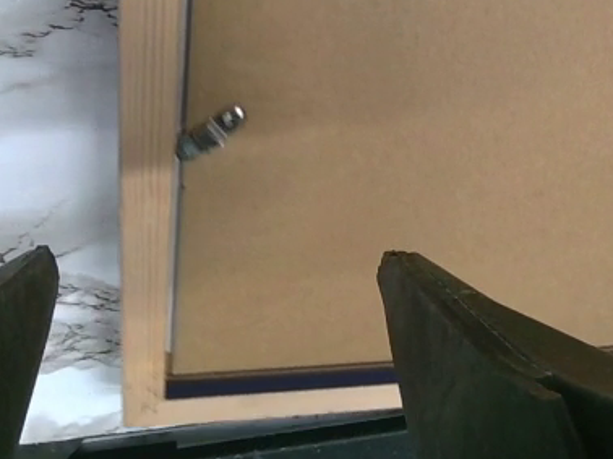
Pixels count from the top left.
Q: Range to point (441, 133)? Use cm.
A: Somewhere near 20.3 cm.
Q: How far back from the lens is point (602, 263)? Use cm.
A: It's about 25.8 cm away.
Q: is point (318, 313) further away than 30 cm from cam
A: no
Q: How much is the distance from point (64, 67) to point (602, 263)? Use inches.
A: It comes to 8.3 in.
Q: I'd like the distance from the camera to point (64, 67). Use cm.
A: About 16.4 cm from the camera.
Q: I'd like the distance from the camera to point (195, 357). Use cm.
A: It's roughly 23.4 cm from the lens.
